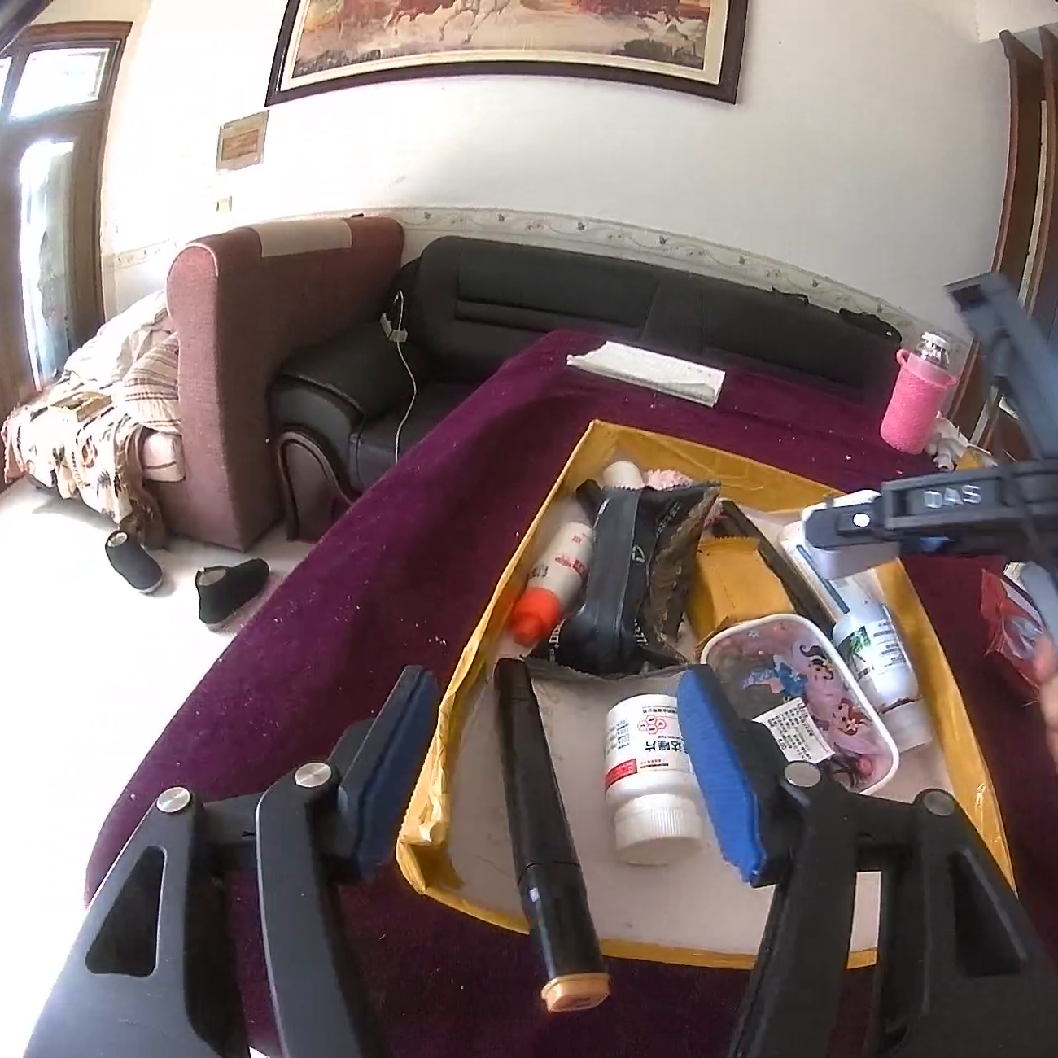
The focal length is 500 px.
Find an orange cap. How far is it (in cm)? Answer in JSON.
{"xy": [535, 615], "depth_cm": 20.8}
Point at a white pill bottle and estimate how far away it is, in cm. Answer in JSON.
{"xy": [653, 795], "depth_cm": 13.7}
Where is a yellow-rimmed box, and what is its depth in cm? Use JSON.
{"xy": [439, 865], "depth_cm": 11.4}
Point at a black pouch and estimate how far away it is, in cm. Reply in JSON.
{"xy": [625, 622], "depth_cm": 18.3}
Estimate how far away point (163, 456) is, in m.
1.06
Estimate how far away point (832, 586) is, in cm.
26.5
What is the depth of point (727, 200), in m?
1.33
